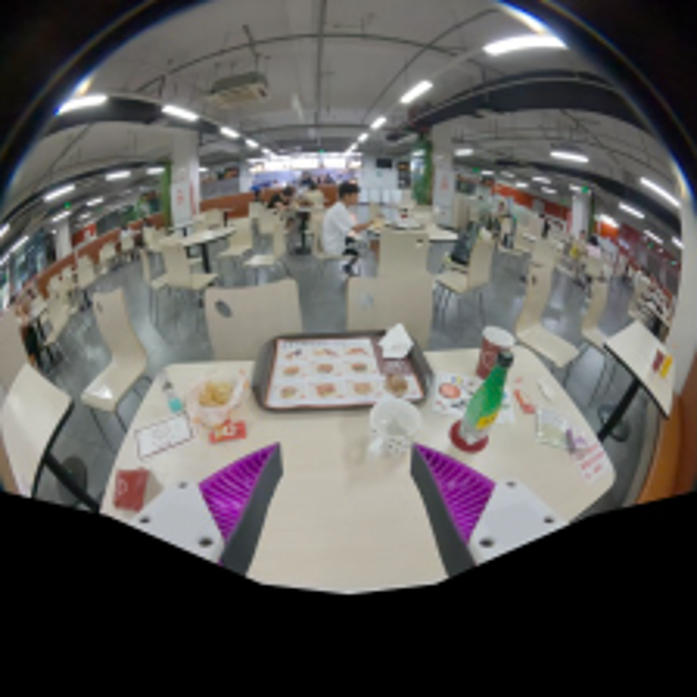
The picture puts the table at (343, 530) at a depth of 36 cm.
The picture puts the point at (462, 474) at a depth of 10 cm.
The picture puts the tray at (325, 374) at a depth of 66 cm.
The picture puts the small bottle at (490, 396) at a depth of 42 cm.
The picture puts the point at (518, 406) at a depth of 58 cm.
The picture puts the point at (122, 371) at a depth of 109 cm.
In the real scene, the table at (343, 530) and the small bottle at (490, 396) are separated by 33 cm, point to point.
